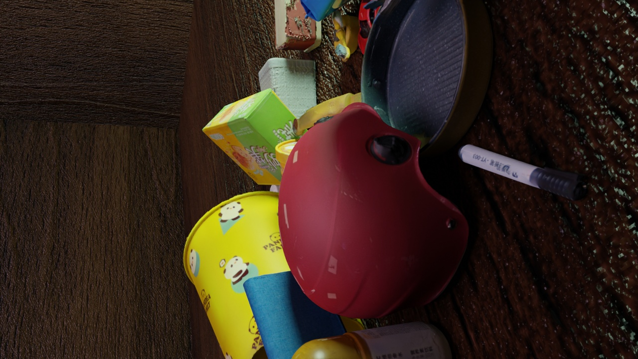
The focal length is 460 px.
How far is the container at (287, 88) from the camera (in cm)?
84.1
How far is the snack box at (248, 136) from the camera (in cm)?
80.4
